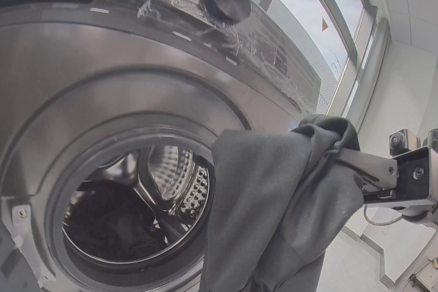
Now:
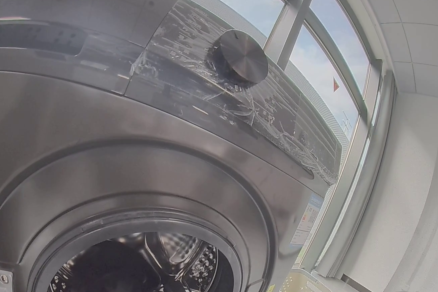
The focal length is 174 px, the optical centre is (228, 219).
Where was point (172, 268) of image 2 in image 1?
[165, 204]
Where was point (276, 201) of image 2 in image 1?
[259, 123]
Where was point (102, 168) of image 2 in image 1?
[114, 93]
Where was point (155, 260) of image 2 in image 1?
[148, 197]
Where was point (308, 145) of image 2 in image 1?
[287, 75]
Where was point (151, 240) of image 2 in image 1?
[144, 177]
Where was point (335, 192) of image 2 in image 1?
hidden
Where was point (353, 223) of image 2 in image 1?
hidden
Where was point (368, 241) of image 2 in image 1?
hidden
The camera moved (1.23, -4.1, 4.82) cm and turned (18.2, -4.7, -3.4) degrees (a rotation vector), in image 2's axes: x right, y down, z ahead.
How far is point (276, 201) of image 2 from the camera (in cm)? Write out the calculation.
Match in image 1: (259, 123)
Lens distortion: too large to triangulate
Depth ≈ 25.3 cm
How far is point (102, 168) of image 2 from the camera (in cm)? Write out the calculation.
Match in image 1: (114, 93)
Lens distortion: too large to triangulate
Depth ≈ 12.9 cm
